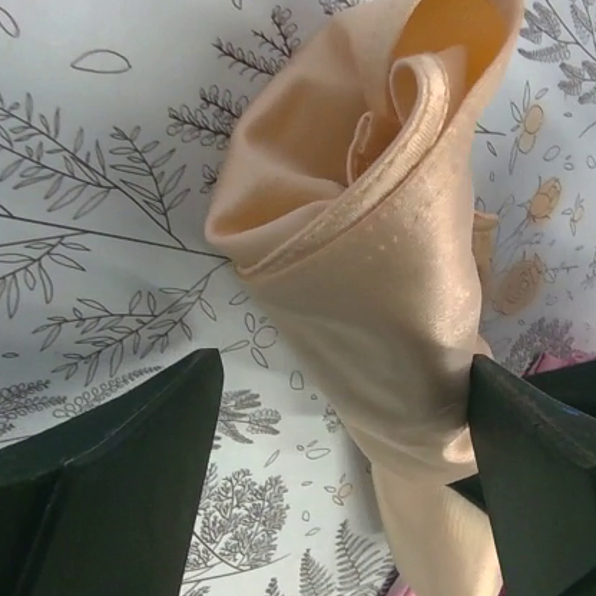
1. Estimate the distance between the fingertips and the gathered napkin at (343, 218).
Distance is 0.055 m.
